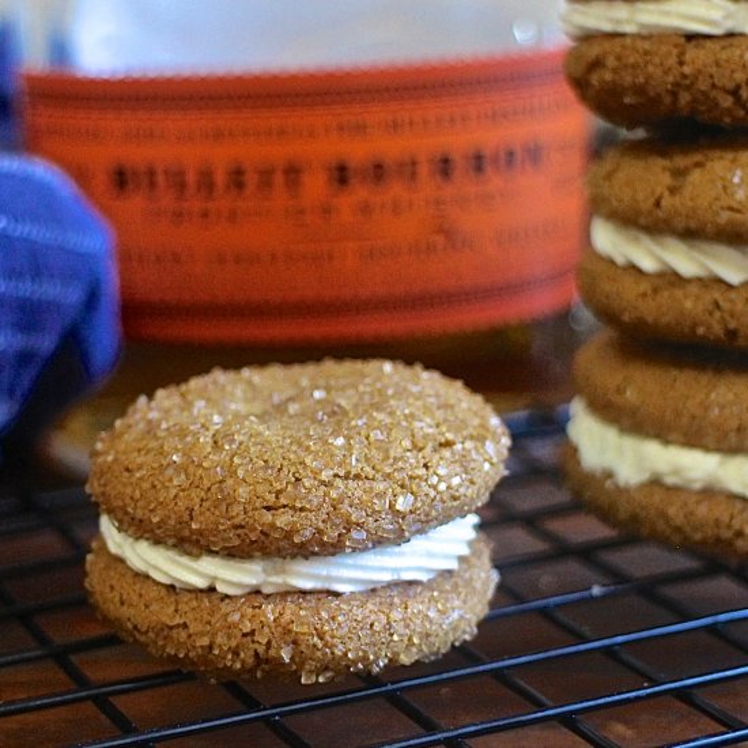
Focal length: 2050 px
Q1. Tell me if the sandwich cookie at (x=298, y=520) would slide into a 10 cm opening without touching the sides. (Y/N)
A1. Y

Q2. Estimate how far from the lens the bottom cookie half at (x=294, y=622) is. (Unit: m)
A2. Roughly 0.294 m

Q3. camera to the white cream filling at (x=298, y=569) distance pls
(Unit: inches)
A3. Roughly 11.6 in

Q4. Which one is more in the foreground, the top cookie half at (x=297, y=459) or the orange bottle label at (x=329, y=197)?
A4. The top cookie half

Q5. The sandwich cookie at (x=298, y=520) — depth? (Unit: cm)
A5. Roughly 28.9 cm

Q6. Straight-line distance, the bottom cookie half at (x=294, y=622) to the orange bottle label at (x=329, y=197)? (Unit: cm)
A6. Roughly 14.2 cm

